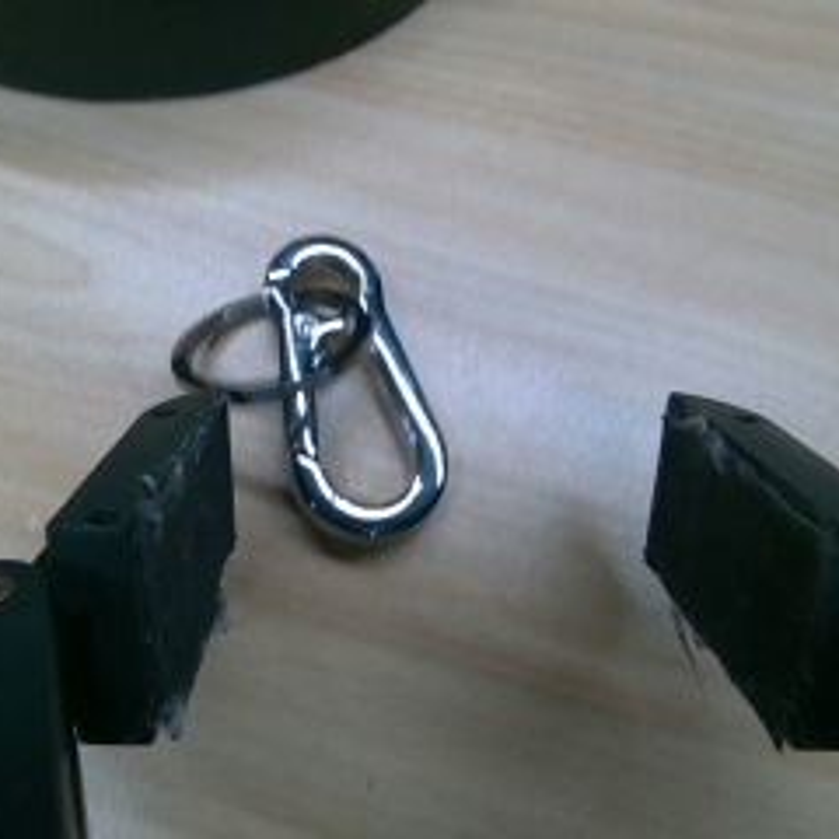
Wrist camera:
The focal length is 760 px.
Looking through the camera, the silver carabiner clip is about 0.110 meters away.
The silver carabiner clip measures 0.020 meters across.
